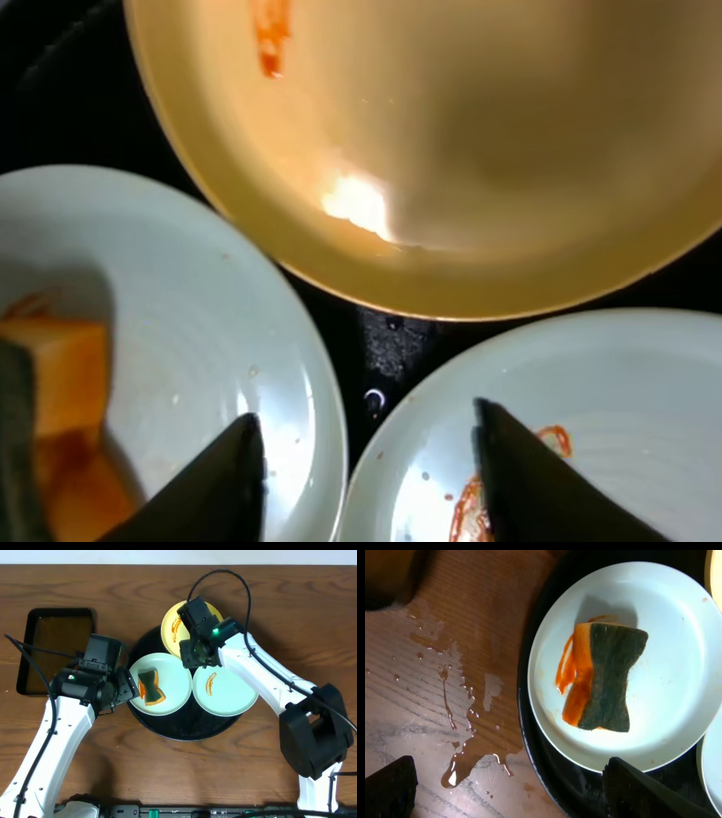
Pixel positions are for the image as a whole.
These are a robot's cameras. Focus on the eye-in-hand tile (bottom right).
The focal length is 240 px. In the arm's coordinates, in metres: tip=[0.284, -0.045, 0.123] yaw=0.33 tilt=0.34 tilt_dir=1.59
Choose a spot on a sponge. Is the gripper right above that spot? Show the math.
Sponge: at (605, 676)
Spot straight below the gripper: (494, 702)
Gap right in the image ≈ 0.085 m
Gap up in the image ≈ 0.028 m
Image right, in the arm's axes = (cos(yaw), sin(yaw)) = (cos(0.33), sin(0.33)) = (0.946, 0.324)
Image up, in the arm's axes = (-sin(yaw), cos(yaw)) = (-0.324, 0.946)
Move = gap right × image right + gap up × image up = 0.085 × (0.946, 0.324) + 0.028 × (-0.324, 0.946) = (0.071, 0.054) m
Goal = tip + move = (0.284, -0.045) + (0.071, 0.054) = (0.355, 0.009) m
Distance to move = √(0.071² + 0.054²) = 0.089 m
Lined up (within 0.02 m)? 0.089 ≥ 0.02, so no
